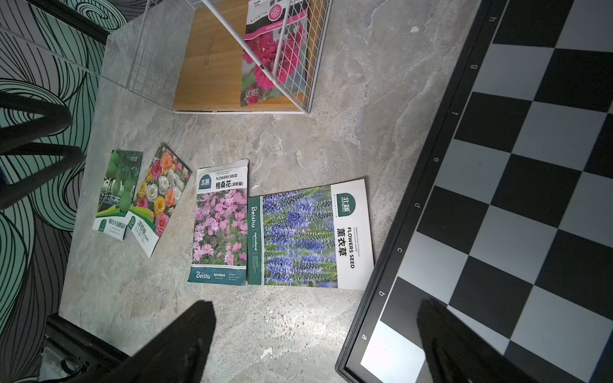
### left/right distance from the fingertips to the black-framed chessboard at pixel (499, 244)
It comes to 14.1 centimetres right.

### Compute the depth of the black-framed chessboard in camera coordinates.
I'd say 16.3 centimetres.

